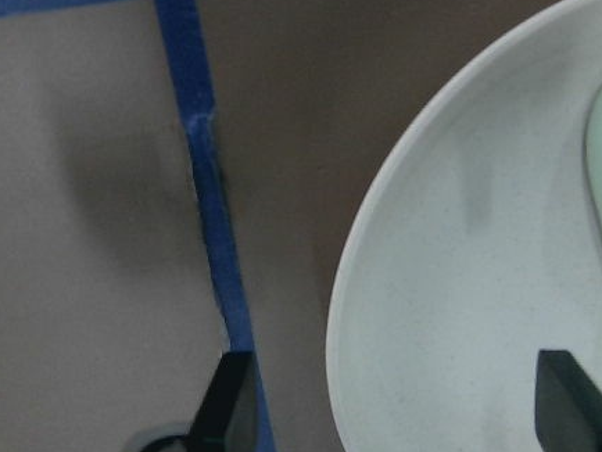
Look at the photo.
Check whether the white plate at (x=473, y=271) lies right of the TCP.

Yes.

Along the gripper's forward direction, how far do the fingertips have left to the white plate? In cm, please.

5.7

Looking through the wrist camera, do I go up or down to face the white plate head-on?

up

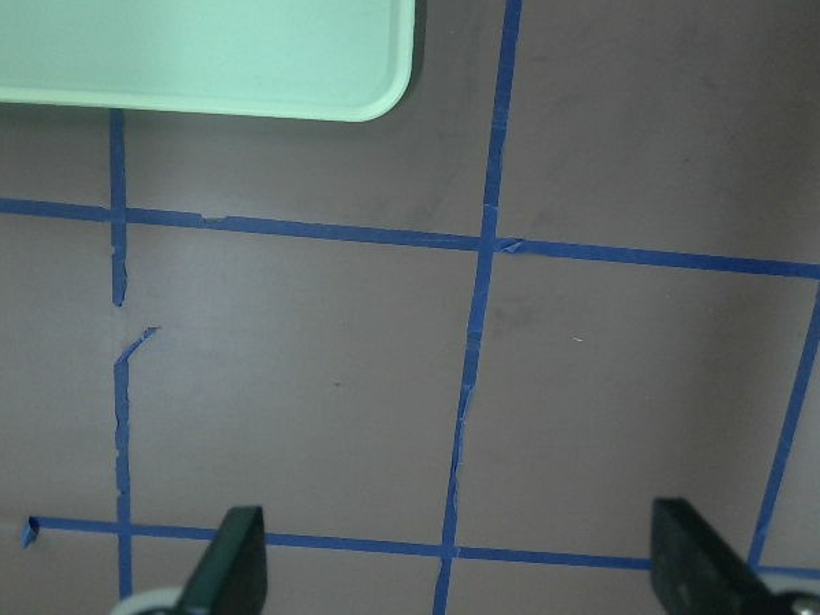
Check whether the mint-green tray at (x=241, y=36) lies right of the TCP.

No.

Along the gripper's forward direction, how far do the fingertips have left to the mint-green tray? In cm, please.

24.7

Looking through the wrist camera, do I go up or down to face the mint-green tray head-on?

up

